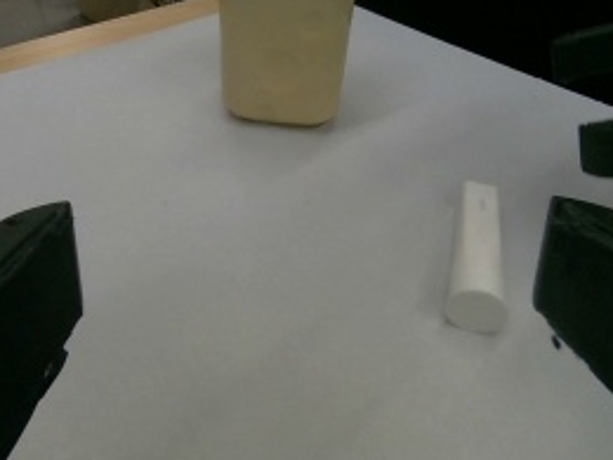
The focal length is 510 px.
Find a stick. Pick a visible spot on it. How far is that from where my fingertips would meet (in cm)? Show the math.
Where the fingertips would meet: pixel (296, 225), depth ≈ 11.4 cm
Stick: pixel (475, 255), depth ≈ 24.1 cm
Forward = object depth - fingertip depth = 24.1 - 11.4 = 12.7 cm
Right of the fingertips ≈ 9.5 cm
Down from the fingertips ≈ 2.3 cm
Total distance = sqrt(forward^2 + right^2 + down^2) = sqrt(12.7^2 + 9.5^2 + 2.3^2) = 16.0 cm
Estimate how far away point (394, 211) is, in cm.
29.9
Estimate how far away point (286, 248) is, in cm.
27.4
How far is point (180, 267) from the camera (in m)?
0.26
